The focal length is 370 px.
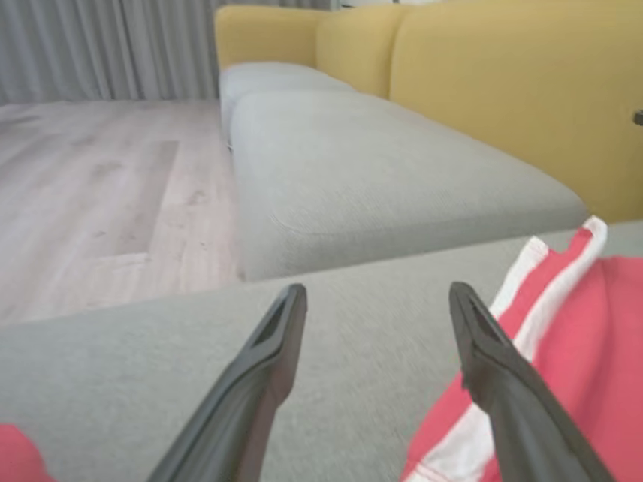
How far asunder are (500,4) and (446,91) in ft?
0.825

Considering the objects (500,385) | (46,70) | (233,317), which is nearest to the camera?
(500,385)

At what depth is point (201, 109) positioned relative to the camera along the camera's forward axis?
2.845 metres

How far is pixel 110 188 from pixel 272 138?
38.27 inches

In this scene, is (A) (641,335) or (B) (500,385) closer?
(B) (500,385)

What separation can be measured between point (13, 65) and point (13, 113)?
49.6cm

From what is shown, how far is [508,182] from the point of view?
581mm

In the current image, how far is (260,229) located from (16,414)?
0.361 m

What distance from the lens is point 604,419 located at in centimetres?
14.1

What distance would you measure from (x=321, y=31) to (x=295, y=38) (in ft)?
0.627

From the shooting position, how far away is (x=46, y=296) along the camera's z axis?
3.031 feet

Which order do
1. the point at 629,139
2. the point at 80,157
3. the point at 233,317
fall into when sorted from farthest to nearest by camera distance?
the point at 80,157 → the point at 629,139 → the point at 233,317

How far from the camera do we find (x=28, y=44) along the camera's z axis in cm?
286.8

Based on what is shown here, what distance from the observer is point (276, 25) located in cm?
237.0

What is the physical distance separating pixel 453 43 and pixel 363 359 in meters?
1.081

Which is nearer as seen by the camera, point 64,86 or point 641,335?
point 641,335

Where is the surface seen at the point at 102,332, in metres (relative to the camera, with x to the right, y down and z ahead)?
(-0.151, 0.064, 0.272)

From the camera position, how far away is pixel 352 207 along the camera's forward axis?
505mm

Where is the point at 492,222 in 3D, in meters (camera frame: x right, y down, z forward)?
(0.253, -0.028, 0.519)

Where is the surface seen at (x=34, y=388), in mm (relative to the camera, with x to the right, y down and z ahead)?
(-162, 84, 222)

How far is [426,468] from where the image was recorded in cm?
14.0

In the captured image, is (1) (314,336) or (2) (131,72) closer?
(1) (314,336)

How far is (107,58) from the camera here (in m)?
3.018
